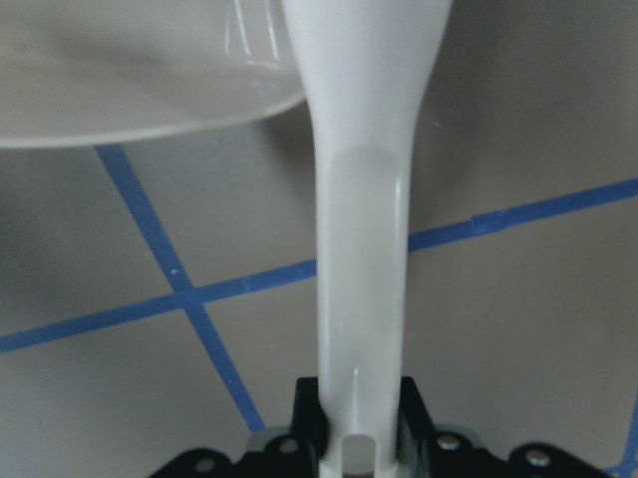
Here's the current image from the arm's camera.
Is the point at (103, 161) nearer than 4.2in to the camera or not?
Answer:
No
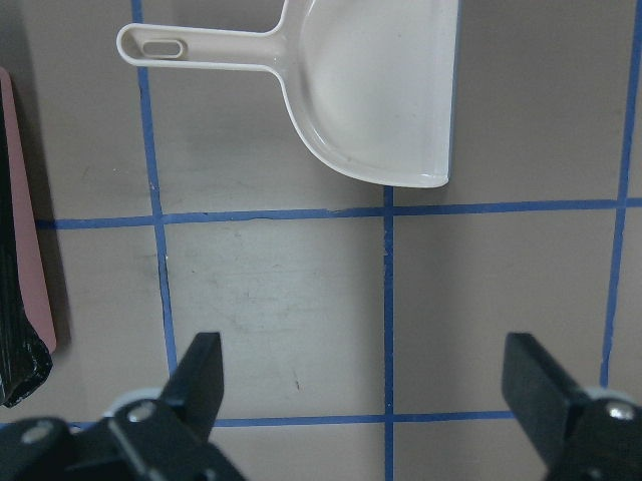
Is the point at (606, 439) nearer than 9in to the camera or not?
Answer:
Yes
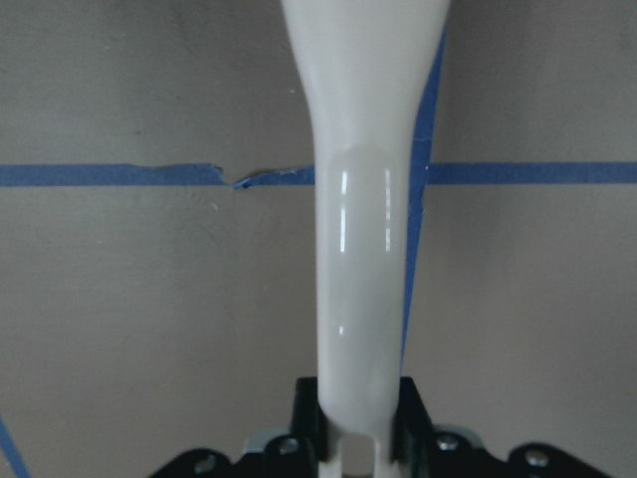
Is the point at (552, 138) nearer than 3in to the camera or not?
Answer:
No
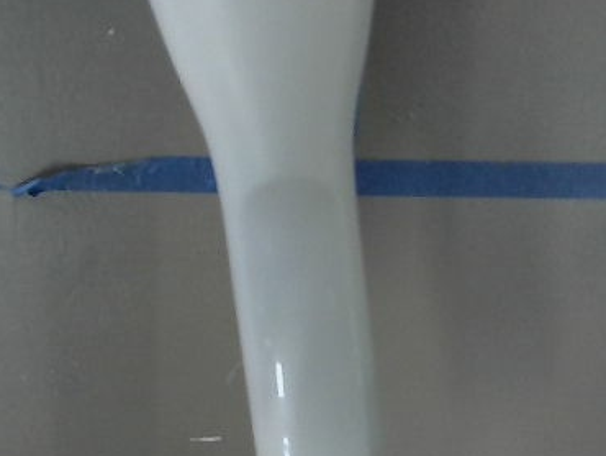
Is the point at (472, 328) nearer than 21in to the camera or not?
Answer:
Yes
